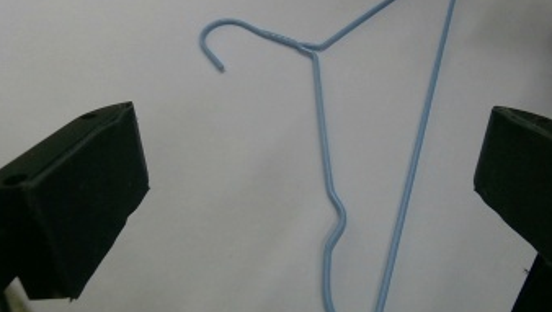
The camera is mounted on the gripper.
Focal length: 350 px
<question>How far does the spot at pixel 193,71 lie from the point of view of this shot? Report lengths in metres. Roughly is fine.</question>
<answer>0.29 metres.</answer>
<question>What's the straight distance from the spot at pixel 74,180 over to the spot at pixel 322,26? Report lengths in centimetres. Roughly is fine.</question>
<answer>29 centimetres.</answer>
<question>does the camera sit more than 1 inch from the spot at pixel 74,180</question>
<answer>Yes.</answer>
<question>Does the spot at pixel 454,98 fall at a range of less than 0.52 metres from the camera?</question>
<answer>Yes.</answer>
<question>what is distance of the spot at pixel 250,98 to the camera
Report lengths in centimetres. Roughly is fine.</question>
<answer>27 centimetres.</answer>
